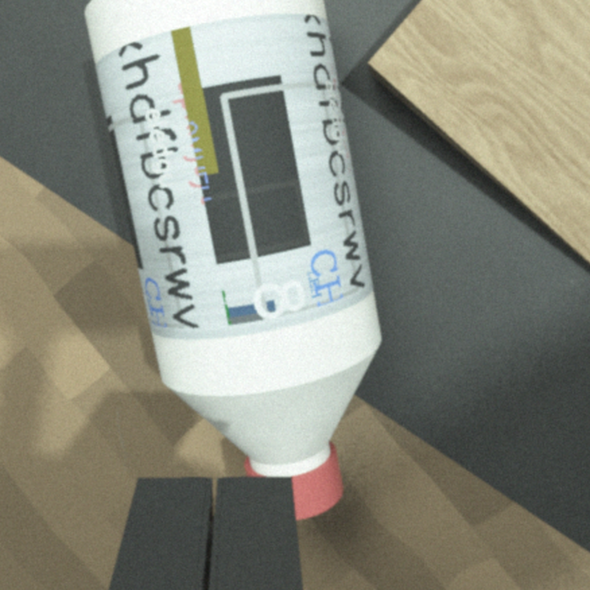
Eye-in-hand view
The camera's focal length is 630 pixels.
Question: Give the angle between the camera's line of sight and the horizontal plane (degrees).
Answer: 75

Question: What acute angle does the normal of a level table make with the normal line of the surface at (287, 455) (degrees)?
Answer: 36

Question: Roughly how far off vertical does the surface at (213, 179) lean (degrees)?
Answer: 89

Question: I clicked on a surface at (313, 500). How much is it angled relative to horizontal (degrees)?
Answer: 29

